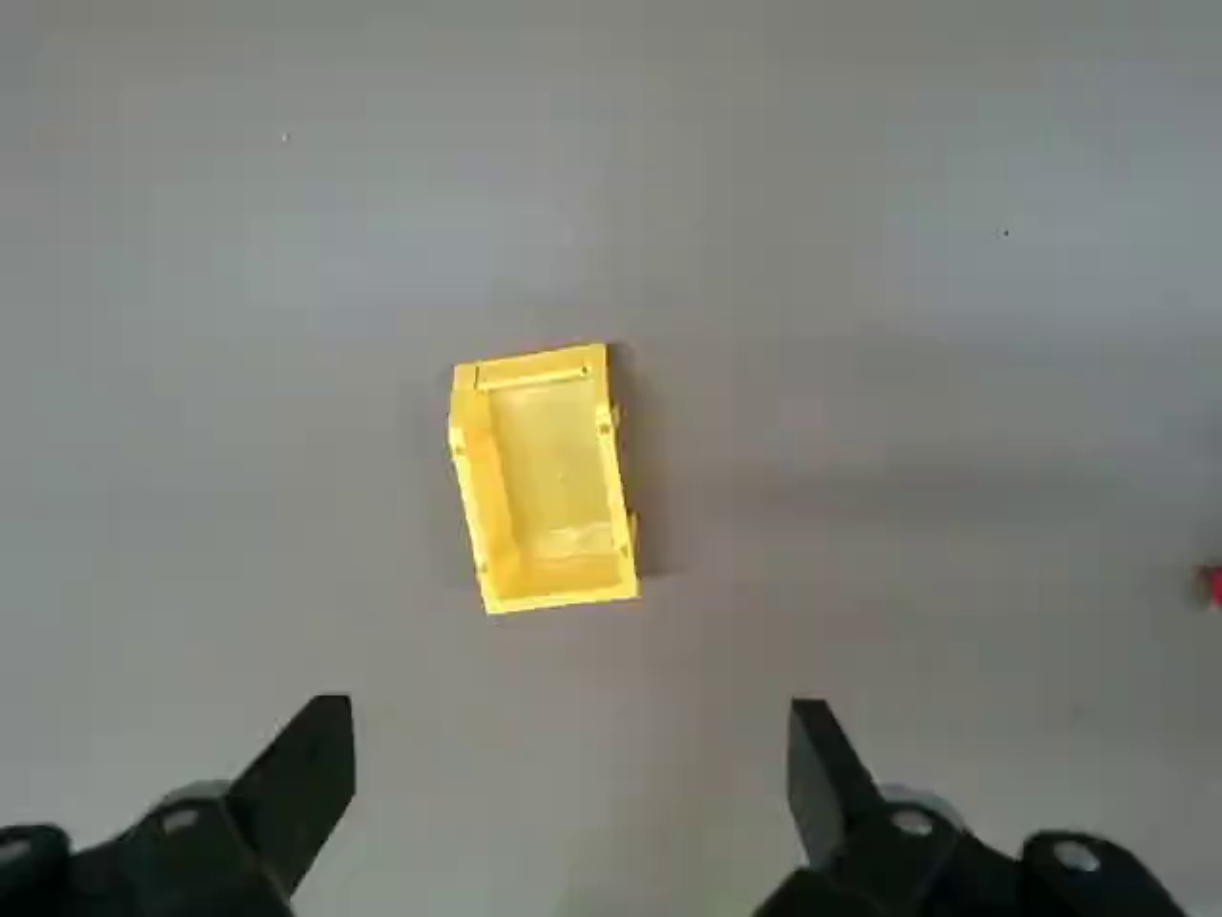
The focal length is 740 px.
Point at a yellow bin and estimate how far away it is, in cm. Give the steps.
Location: (531, 419)
Edge pixels: (523, 355), (557, 605)
Size in the image = √((557 - 523)² + (605 - 355)²) = 252 px
Real size ≈ 18.4 cm
Distance from the camera = focal length · real size / size in the image = 740 · 18.4 / 252 = 54.0 cm
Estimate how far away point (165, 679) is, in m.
0.663
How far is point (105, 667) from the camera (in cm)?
66.5
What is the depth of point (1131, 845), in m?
0.636
